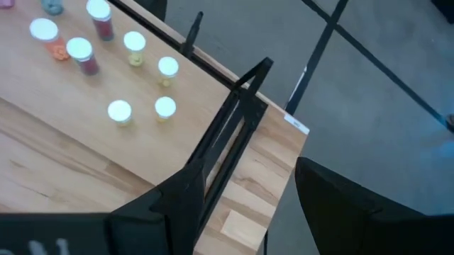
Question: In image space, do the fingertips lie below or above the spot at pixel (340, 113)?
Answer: below

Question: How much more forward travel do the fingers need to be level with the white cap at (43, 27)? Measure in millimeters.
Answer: 185

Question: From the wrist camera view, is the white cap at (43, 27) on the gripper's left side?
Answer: yes

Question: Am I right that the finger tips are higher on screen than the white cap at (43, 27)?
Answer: no

